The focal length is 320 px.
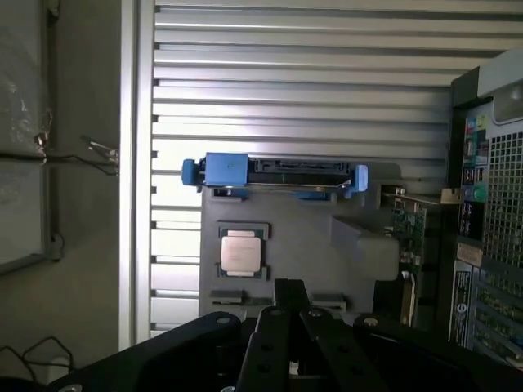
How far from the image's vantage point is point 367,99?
13.98 inches

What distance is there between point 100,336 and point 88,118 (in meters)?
0.817

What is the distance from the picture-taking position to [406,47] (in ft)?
1.152

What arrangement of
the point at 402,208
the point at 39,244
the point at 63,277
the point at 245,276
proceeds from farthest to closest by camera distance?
1. the point at 63,277
2. the point at 39,244
3. the point at 245,276
4. the point at 402,208

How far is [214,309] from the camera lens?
0.343m

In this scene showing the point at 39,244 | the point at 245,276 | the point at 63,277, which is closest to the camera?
the point at 245,276

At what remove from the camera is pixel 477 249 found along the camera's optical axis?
309mm

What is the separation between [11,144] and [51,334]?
73.3 cm

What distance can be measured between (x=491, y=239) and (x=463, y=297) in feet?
0.290

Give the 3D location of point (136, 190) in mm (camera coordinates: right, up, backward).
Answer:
(-144, 11, -370)

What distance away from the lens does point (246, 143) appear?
1.185 ft

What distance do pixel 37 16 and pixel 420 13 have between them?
1238mm

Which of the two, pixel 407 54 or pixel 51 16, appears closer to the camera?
pixel 407 54

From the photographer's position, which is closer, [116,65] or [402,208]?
[402,208]

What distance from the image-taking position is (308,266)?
0.357 m

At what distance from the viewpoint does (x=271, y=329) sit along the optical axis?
9.6cm

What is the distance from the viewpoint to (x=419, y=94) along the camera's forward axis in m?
0.354

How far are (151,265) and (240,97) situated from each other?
21.6cm

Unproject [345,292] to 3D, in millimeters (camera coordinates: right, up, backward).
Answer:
(94, -103, -356)

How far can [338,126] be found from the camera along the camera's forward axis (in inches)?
14.08

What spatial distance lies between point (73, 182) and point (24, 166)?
16.2 centimetres

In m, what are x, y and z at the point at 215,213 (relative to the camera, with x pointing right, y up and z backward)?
(-0.049, -0.015, -0.356)
